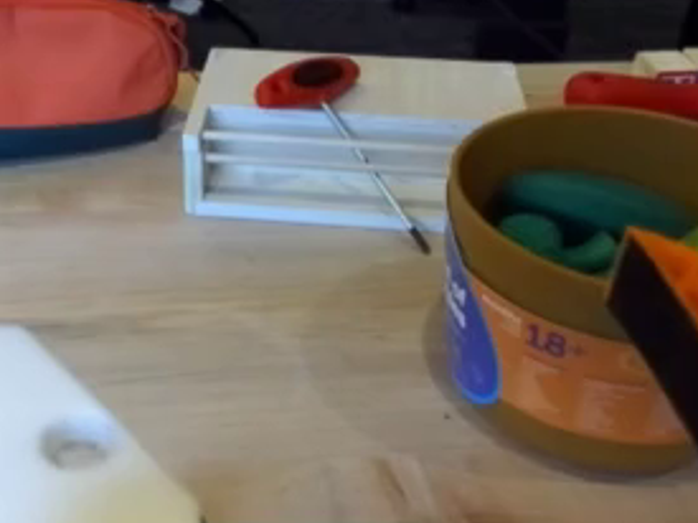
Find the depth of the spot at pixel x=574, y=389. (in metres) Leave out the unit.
0.360
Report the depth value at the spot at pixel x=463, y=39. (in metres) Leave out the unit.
2.976
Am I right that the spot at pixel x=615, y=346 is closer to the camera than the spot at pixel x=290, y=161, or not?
Yes
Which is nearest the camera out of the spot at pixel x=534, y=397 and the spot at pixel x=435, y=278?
spot at pixel x=534, y=397
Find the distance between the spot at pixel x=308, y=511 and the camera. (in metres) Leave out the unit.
0.362
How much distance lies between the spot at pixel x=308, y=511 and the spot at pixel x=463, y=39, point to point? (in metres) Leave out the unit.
2.758
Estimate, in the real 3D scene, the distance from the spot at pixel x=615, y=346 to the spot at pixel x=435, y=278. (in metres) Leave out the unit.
0.154
